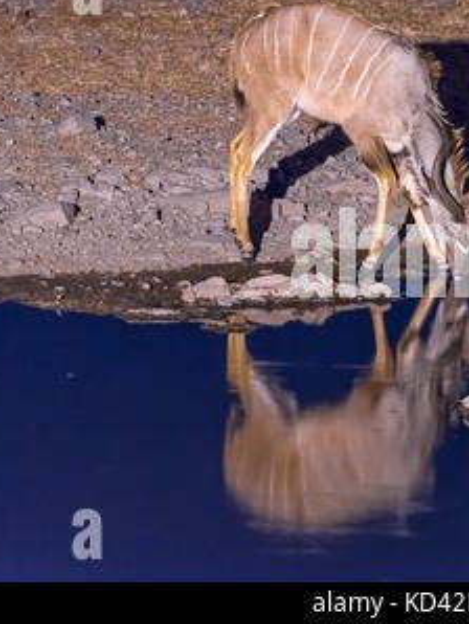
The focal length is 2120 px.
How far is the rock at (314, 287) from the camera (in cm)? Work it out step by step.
Endpoints: (290, 286), (334, 286)
Actual span ≈ 21.2 cm
Span in the image = 334 − 290 = 44 px
Distance from the camera = focal length × actual span / span in the image = 2120 × 21.2 / 44 = 1021.5 cm
